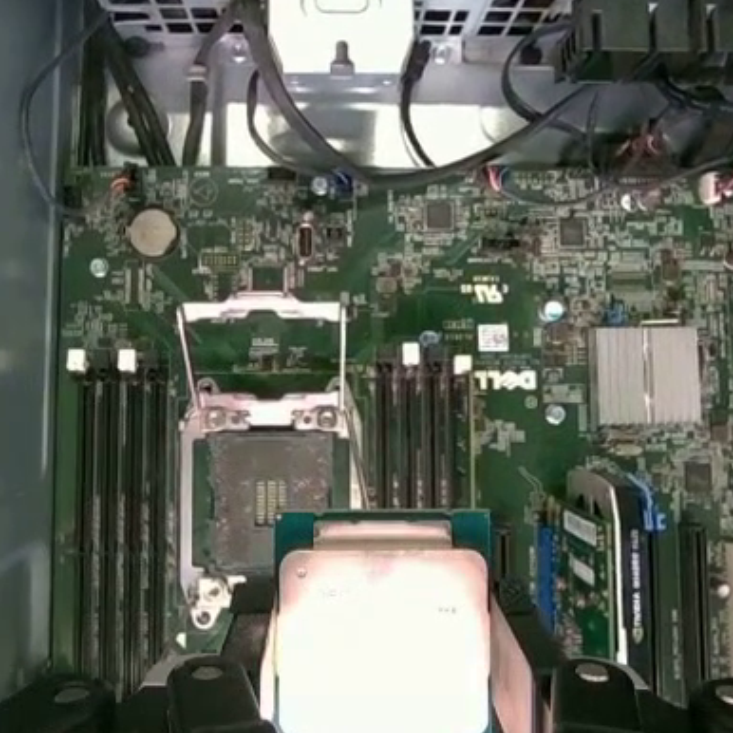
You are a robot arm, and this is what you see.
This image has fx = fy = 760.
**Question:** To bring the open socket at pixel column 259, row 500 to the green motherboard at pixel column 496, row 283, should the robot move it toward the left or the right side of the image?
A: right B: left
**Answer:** A

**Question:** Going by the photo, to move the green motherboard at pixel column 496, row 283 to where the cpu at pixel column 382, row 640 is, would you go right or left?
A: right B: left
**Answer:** B

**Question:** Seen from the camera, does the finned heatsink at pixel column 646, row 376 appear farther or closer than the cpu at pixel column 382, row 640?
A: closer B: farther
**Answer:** B

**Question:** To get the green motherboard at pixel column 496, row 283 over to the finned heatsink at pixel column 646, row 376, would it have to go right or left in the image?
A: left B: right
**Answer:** B

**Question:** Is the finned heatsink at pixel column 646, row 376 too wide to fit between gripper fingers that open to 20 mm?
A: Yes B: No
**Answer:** A

